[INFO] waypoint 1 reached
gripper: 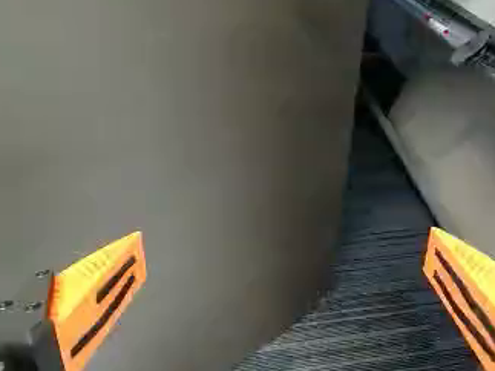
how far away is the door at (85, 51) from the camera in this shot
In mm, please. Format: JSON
{"value_mm": 362}

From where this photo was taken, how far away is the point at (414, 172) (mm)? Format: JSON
{"value_mm": 1377}

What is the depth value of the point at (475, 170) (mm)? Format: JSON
{"value_mm": 1103}

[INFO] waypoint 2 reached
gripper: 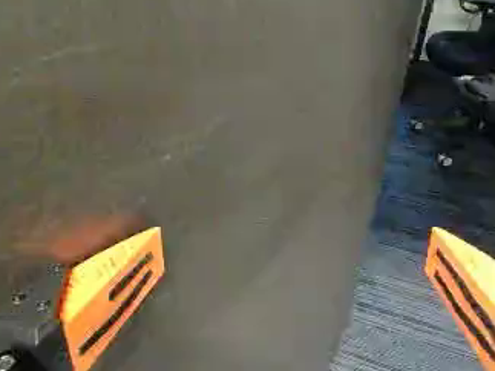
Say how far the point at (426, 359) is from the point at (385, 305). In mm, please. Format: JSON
{"value_mm": 183}

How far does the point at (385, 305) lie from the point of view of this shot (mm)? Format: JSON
{"value_mm": 1142}

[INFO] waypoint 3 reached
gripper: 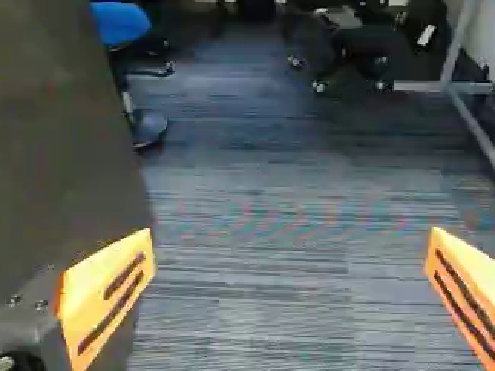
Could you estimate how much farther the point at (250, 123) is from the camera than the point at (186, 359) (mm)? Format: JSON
{"value_mm": 790}

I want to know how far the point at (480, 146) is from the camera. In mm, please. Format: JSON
{"value_mm": 1582}

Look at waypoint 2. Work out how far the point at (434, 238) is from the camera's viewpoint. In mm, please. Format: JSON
{"value_mm": 168}

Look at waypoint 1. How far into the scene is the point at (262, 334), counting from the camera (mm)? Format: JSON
{"value_mm": 981}

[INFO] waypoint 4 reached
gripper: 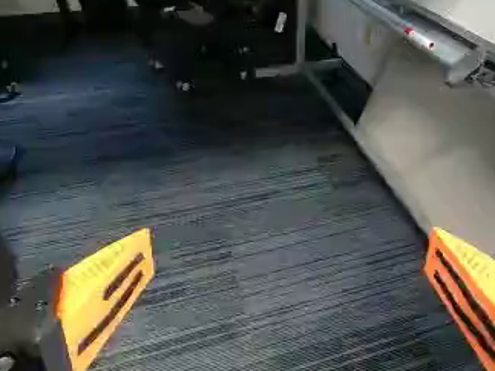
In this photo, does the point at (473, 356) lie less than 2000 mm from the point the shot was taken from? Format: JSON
{"value": true}

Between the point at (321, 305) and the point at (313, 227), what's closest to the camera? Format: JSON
{"value": "point at (321, 305)"}

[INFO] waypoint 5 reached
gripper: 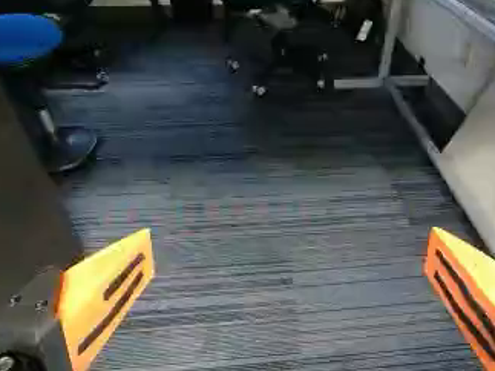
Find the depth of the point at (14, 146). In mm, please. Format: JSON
{"value_mm": 919}

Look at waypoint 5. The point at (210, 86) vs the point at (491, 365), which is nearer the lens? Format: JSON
{"value": "point at (491, 365)"}

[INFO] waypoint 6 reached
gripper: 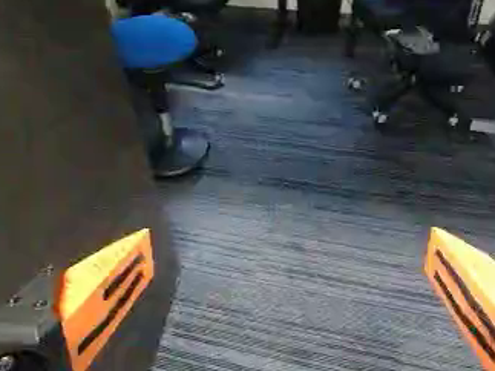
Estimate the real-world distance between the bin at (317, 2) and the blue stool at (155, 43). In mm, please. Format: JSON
{"value_mm": 1743}

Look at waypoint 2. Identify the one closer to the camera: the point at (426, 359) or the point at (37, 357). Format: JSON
{"value": "point at (37, 357)"}

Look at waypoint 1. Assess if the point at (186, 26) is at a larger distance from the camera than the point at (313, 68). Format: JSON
{"value": false}

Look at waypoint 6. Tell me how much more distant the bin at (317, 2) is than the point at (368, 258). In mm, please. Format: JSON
{"value_mm": 1275}

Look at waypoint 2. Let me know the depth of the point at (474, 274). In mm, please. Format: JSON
{"value_mm": 136}

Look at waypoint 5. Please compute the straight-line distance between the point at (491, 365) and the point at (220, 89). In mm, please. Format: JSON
{"value_mm": 2048}

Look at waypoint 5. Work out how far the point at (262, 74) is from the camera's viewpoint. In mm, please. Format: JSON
{"value_mm": 2034}

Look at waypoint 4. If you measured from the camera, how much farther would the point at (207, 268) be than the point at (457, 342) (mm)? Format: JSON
{"value_mm": 229}

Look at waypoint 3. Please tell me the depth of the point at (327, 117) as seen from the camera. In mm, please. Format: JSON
{"value_mm": 1823}

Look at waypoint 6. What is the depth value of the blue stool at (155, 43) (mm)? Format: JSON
{"value_mm": 1166}

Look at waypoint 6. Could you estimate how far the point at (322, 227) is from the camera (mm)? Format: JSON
{"value_mm": 1299}

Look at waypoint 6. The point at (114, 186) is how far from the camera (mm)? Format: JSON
{"value_mm": 778}

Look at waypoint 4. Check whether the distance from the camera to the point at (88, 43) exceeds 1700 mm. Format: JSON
{"value": true}

